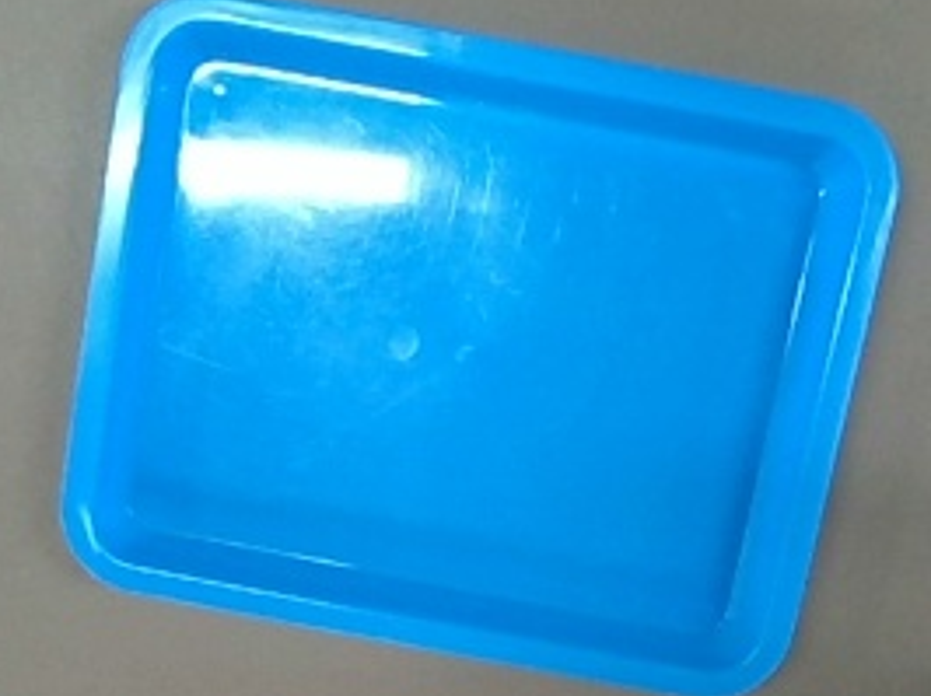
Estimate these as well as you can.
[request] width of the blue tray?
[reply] Around 13.2 in, I'd say.
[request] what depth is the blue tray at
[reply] The camera is 24.2 in from the blue tray.
